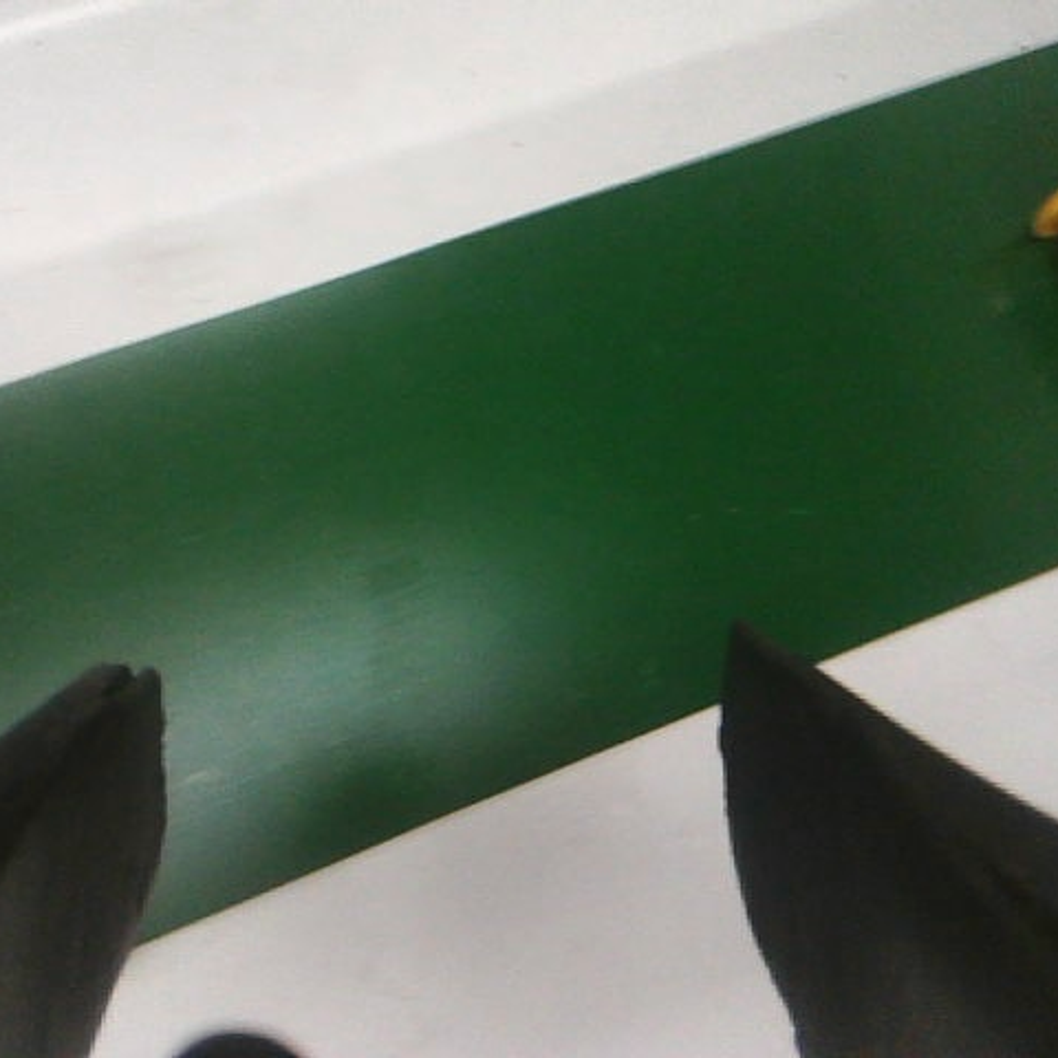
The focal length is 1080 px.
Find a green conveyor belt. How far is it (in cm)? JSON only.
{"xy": [428, 519], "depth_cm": 28.7}
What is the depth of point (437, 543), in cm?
28.6
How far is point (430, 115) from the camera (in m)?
0.396
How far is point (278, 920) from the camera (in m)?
0.272
